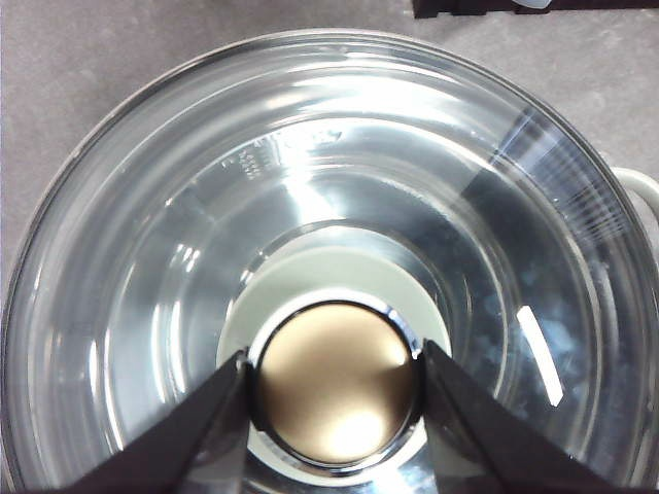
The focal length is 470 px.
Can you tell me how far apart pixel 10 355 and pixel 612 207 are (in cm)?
23.5

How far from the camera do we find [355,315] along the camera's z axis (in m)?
0.098

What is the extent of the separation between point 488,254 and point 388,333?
152mm

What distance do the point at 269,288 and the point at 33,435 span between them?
0.389ft

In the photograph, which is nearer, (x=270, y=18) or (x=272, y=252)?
(x=272, y=252)

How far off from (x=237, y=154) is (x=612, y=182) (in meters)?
0.153

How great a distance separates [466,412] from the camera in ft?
0.261

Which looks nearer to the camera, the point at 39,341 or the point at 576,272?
the point at 39,341

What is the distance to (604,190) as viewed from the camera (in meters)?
0.189

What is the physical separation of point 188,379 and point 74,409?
0.061 m

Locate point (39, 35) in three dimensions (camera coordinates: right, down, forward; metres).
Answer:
(-0.206, -0.143, 0.317)

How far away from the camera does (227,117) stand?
0.185 metres

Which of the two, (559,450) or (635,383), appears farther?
(635,383)

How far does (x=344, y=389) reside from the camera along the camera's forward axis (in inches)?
3.83

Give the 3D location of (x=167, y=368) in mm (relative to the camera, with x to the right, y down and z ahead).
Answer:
(-83, 58, 223)

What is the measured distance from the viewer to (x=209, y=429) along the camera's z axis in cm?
7.6

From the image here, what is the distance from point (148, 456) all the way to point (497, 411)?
0.183 ft

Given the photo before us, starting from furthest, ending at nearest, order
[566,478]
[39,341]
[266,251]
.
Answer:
[266,251] > [39,341] > [566,478]

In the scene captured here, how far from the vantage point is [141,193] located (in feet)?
0.605

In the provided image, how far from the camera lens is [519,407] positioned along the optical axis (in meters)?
0.224

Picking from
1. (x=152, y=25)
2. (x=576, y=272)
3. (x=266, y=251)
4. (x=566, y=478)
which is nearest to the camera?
(x=566, y=478)

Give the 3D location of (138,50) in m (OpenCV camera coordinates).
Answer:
(-0.139, -0.133, 0.320)

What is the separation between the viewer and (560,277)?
0.683 ft
